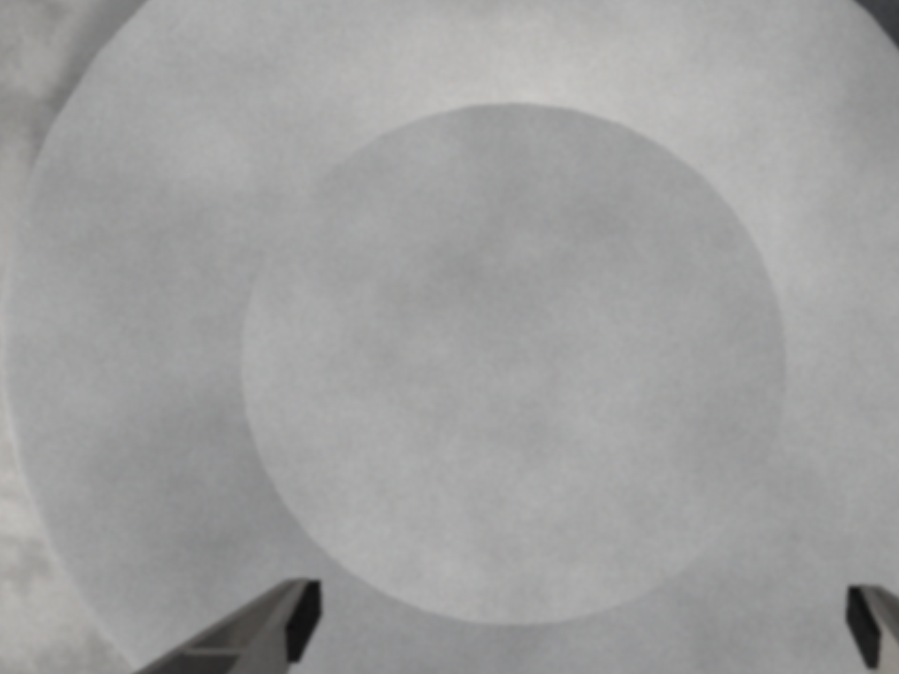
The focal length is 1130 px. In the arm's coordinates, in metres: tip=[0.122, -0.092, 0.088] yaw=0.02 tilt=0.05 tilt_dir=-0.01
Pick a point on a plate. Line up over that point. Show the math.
Plate: at (506, 334)
Spot straight below the gripper: (565, 371)
Gap right in the picture ~ -0.015 m
Gap up in the picture ~ 0.010 m
Picture right, in the arm's axes = (cos(yaw), sin(yaw)) = (cos(0.02), sin(0.02)) = (1.000, 0.020)
Picture up, in the arm's axes = (-sin(yaw), cos(yaw)) = (-0.020, 1.000)
Move = gap right * picture right + gap up * picture up = -0.015 * (1.000, 0.020) + 0.010 * (-0.020, 1.000) = (-0.015, 0.010) m
Target = tip + move = (0.122, -0.092) + (-0.015, 0.010) = (0.107, -0.082) m
Length of the move = sqrt((-0.015)**2 + 0.010**2) = 0.018 m
Lined up to begin with (within 0.02 m)? 0.018 < 0.02, so yes
